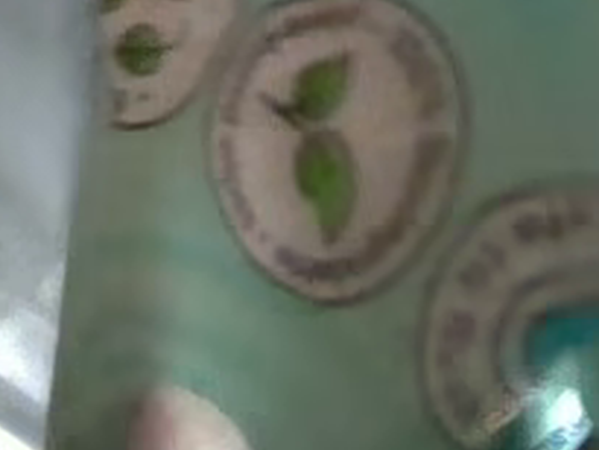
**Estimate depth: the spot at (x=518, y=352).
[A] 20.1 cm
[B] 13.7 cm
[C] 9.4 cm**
C

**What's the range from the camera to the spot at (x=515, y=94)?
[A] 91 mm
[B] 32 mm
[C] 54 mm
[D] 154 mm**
A

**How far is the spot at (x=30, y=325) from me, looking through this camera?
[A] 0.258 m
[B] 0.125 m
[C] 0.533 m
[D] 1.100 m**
B

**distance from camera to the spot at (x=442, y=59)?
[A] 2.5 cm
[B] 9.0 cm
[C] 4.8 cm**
B

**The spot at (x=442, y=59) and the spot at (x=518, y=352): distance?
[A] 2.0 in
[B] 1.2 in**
B

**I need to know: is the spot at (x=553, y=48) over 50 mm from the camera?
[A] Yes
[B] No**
A

